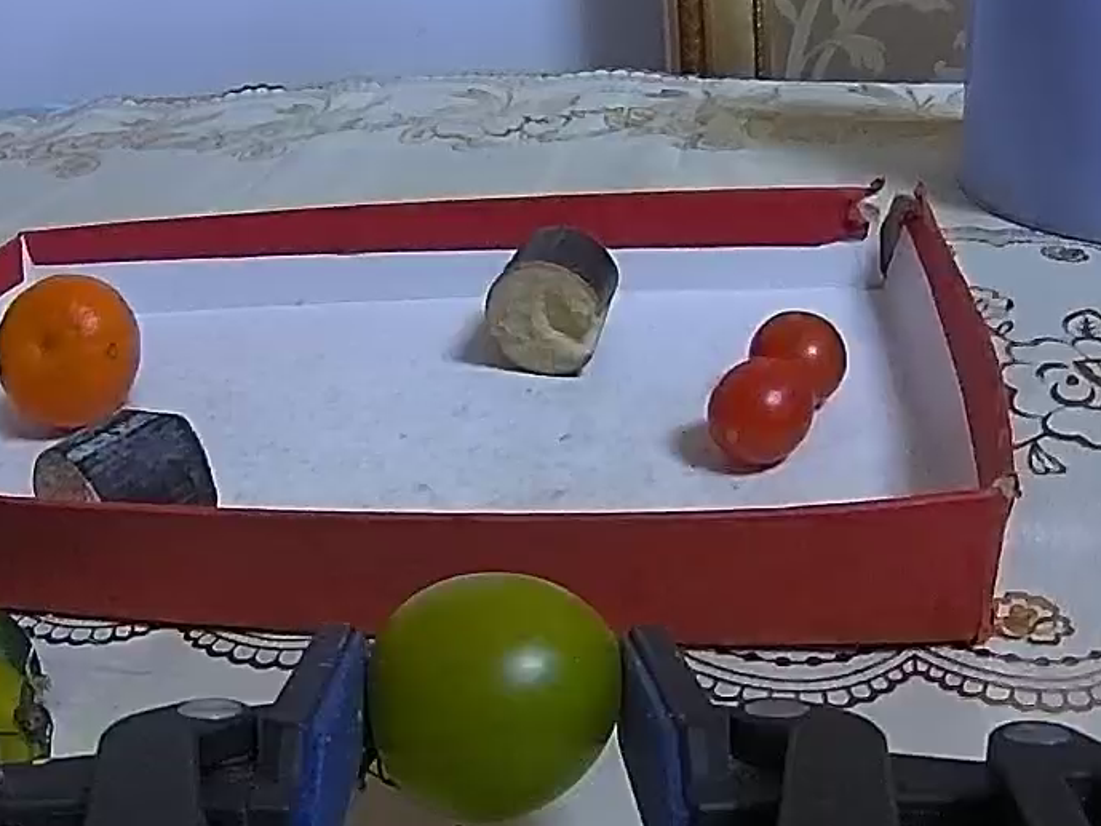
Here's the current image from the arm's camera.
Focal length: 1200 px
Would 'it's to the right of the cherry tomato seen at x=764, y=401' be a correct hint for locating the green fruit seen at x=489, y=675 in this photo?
no

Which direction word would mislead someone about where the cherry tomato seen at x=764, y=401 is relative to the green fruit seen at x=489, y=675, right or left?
left

